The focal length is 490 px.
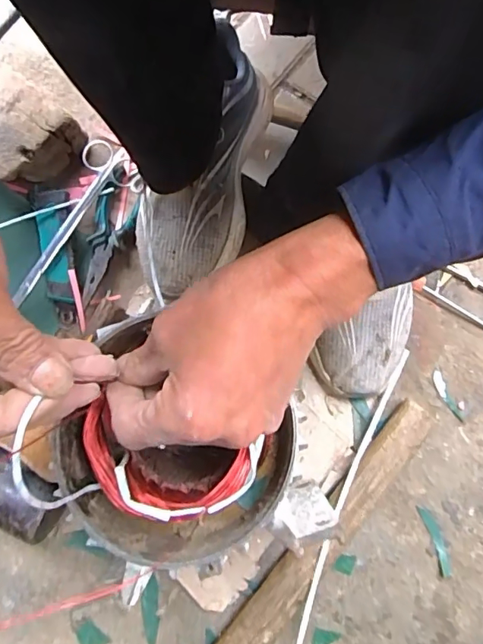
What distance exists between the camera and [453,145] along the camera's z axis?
0.715 ft

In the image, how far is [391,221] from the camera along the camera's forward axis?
223 mm

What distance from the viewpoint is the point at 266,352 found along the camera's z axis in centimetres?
23.7

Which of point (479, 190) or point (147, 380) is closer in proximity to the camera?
point (479, 190)

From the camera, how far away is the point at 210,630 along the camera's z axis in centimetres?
46.9

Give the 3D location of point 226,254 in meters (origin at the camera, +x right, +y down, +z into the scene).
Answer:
(-0.014, -0.067, 0.462)

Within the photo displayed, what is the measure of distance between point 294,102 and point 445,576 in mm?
648

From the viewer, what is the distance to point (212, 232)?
0.441 m

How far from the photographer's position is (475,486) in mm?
472

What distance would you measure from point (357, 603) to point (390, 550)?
0.173 ft

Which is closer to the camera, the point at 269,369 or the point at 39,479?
the point at 269,369

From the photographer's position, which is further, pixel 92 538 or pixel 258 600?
pixel 258 600

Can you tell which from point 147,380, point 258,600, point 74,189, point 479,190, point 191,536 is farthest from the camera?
point 74,189

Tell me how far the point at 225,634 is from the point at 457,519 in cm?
22.7

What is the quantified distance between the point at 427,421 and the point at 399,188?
29.9cm

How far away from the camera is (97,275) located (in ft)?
1.641

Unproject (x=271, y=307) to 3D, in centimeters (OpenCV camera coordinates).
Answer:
(1.5, -0.8, 23.4)

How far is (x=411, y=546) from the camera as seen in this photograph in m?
0.468

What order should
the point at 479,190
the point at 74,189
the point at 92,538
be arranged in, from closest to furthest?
the point at 479,190
the point at 92,538
the point at 74,189

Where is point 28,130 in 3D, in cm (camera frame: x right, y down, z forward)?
(-21.4, -19.5, 47.6)

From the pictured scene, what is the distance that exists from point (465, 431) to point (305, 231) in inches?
13.31

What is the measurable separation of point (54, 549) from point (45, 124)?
1.343 ft

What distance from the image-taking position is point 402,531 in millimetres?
471
